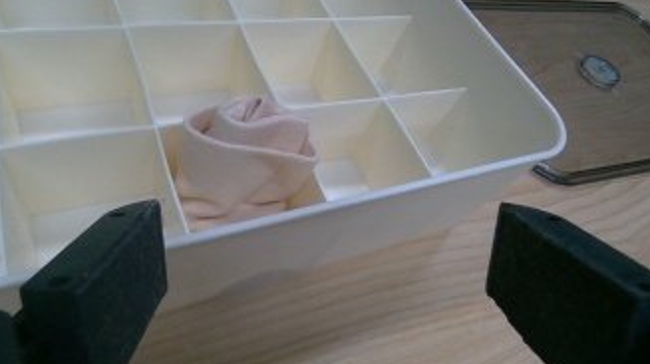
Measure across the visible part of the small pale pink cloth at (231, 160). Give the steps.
True size ≈ 5.6 cm
Edge pixels: (175, 175), (308, 142)
Size in the image = √((308 − 175)² + (175 − 142)²) = 137 px
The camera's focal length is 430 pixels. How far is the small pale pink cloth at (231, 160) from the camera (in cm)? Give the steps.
Depth = focal length × true size ÷ size in the image = 430 × 5.6 ÷ 137 = 17.6 cm
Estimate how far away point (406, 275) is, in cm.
22.6
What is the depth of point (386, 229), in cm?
19.2
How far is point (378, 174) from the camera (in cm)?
23.4
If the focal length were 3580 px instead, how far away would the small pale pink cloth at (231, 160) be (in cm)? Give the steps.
Depth = focal length × true size ÷ size in the image = 3580 × 5.6 ÷ 137 = 146.3 cm
